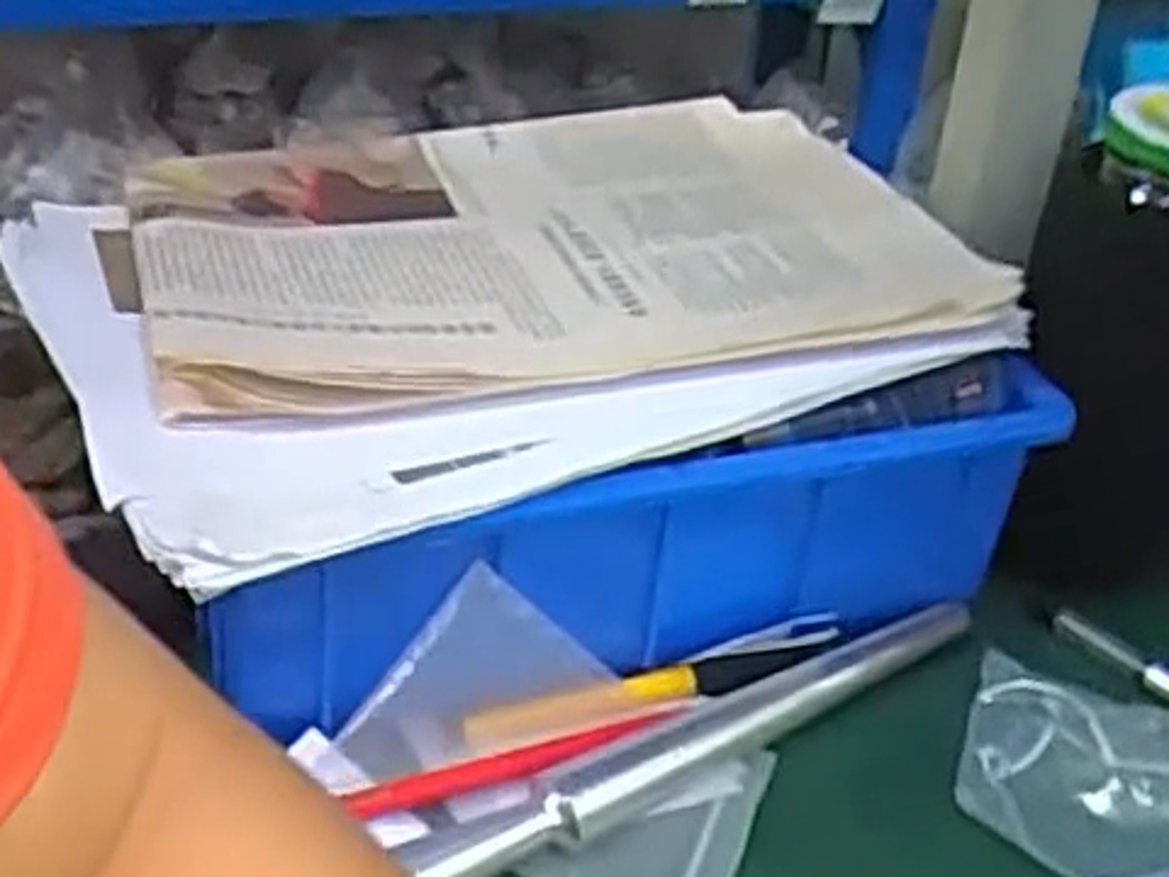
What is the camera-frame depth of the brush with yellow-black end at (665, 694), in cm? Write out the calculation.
Opposite edges: (463, 736), (823, 647)
Physical span parallel to the image plane: about 12.0 cm
Apparent span = sqrt((823 - 463)^2 + (736 - 647)^2) = 371 px
Focal length: about 1480 px
Distance = focal length * physical span / apparent span = 1480 * 12.0 / 371 = 47.9 cm
